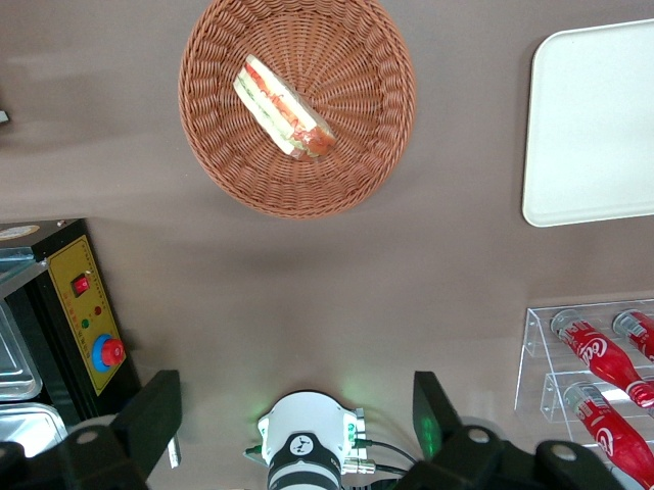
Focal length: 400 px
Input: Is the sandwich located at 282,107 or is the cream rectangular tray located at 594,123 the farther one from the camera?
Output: The cream rectangular tray is further away.
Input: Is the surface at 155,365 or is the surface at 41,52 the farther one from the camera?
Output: The surface at 155,365 is further away.
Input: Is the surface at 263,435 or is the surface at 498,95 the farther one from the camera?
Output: The surface at 263,435 is further away.
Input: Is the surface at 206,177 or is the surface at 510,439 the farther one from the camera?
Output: The surface at 510,439 is further away.
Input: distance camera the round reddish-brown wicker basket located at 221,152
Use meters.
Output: Estimated at 0.534 meters.
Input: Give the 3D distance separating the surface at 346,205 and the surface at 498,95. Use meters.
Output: Straight line: 0.256 meters.
